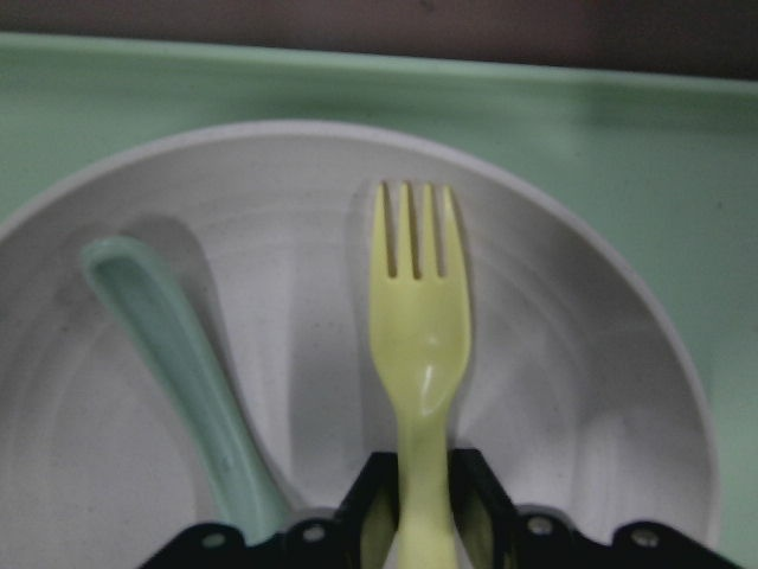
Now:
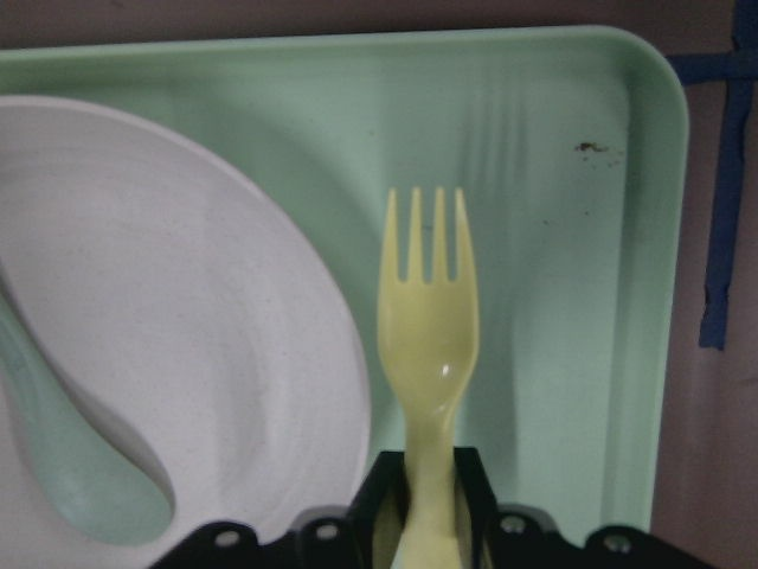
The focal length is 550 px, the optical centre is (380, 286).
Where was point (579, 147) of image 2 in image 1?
out of view
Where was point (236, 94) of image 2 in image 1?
[566, 142]
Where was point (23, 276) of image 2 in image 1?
[249, 349]
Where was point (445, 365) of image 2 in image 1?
moved
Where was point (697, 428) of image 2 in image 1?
out of view
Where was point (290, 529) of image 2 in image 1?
on the gripper
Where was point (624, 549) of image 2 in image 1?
on the gripper
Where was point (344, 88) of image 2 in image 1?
[701, 149]
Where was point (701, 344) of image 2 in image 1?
out of view
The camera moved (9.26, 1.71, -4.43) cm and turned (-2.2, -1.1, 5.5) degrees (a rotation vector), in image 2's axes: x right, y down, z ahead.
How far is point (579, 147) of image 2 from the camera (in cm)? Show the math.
Same point in image 1: out of view, so can't triangulate
Estimated depth ≈ 18.9 cm
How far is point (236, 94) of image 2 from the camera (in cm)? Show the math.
Same point in image 1: (566, 142)
Lens distortion: small
With the camera's turn undone = (566, 142) rotated by (2.2, 1.1, -5.5) degrees = (564, 100)
Shift in x = 564 − 236 = 328 px
Pixels from centre = 564 − 380 = 184 px
Depth = (focal length × move right − pixels from centre × move ahead) / shift = (550 × 9.26 − 184 × (-4.43)) / 328 = (5093 − (-815.12)) / 328 = 5908.12 / 328 = 18.0 cm
